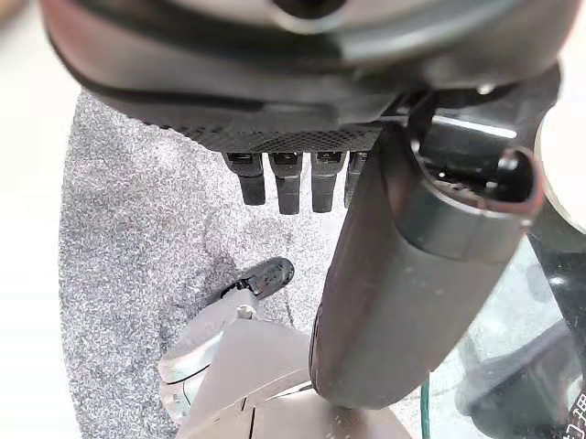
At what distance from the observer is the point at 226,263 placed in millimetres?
582

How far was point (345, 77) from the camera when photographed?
4.7 cm

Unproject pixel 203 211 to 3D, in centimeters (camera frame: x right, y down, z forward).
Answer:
(-21.5, -4.1, 58.9)

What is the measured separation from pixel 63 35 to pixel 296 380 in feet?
0.533

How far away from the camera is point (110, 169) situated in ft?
1.867

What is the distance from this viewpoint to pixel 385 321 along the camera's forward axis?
6.6 centimetres

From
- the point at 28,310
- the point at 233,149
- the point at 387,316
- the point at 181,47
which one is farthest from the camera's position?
the point at 28,310

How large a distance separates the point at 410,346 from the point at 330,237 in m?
0.559

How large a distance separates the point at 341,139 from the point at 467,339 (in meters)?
0.713

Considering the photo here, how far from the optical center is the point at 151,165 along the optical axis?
1.916 ft

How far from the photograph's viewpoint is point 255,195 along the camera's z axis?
16.8cm

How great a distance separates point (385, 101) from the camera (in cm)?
5.3

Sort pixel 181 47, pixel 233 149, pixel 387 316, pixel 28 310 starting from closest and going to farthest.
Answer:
1. pixel 181 47
2. pixel 387 316
3. pixel 233 149
4. pixel 28 310

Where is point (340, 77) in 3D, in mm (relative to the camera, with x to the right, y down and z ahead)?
(6, -26, 47)

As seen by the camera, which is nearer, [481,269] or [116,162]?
[481,269]

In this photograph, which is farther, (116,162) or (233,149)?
(116,162)

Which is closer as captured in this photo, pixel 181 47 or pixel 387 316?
pixel 181 47

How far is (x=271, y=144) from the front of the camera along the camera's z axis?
0.092 metres

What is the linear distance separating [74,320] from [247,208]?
38.5 centimetres

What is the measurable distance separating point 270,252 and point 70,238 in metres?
0.385

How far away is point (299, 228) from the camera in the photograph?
0.619m

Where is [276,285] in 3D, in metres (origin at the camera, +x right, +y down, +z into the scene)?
(-0.059, 0.114, 0.575)
